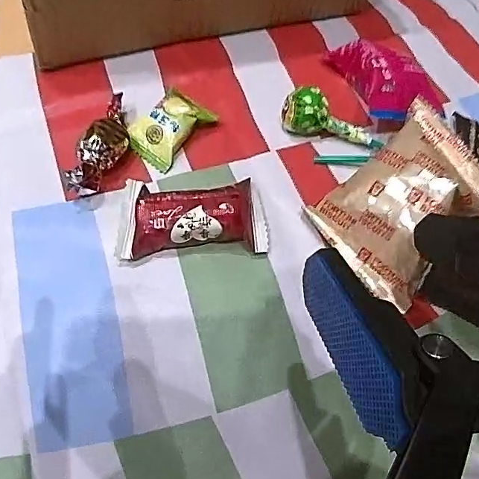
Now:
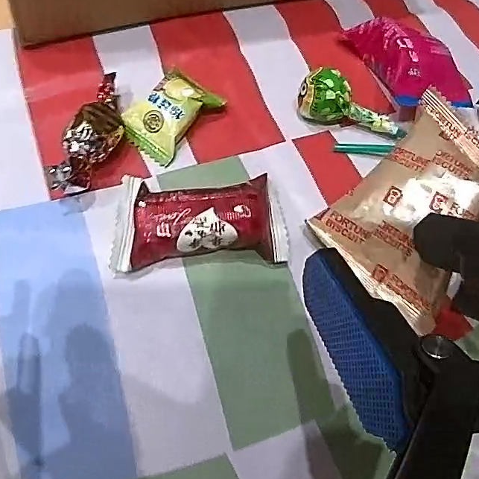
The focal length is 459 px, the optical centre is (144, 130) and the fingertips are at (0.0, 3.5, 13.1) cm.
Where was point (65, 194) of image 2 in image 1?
[78, 195]
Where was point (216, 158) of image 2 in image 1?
[208, 165]
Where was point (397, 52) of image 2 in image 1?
[371, 71]
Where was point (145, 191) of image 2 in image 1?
[145, 192]
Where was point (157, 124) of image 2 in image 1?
[157, 137]
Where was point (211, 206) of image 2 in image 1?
[200, 204]
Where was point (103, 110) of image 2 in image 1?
[111, 125]
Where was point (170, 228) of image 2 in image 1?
[165, 222]
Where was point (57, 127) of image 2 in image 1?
[72, 139]
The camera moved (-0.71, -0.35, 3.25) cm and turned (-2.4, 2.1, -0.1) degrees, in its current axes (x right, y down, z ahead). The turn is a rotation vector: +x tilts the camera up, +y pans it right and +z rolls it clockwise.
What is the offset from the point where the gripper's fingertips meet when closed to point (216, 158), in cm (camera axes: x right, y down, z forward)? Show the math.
Same point in image 1: (208, 165)
Lens distortion: small
With the camera's turn undone = (208, 165) rotated by (2.4, -2.1, 0.1) degrees = (191, 146)
Disparity in x = 191 - 216 = -25 px
Pixels from centre = 191 - 144 = 47 px
Depth = (focal length * move right - pixels from centre * move ahead) / disparity = (459 * (-0.71) - 47 * 3.25) / (-25) = (-325.89 - 152.75) / (-25) = -478.64 / (-25) = 19.1 cm
Right of the camera = (x - centre x) * depth / focal length = (216 - 144) * 19.1 / 459 = 3.0 cm
Down from the camera = (y - centre y) * depth / focal length = (158 - 130) * 19.1 / 459 = 1.2 cm
Offset = (right, down, depth) - fingertips = (3.0, 1.2, 19.1) - (0.0, 3.5, 13.1) = (3.0, -2.3, 6.0) cm
Is that point where the fingertips would close? no
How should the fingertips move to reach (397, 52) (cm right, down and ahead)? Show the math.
Same point in image 1: (371, 71)
Lens distortion: too large to triangulate
Depth ~ 19.4 cm
Right of the camera ~ 12.2 cm
Down from the camera ~ -3.8 cm
Offset = (right, down, depth) - fingertips = (12.2, -3.8, 19.4) - (0.0, 3.5, 13.1) = (12.2, -7.3, 6.3) cm
Is that point where the fingertips would close? no
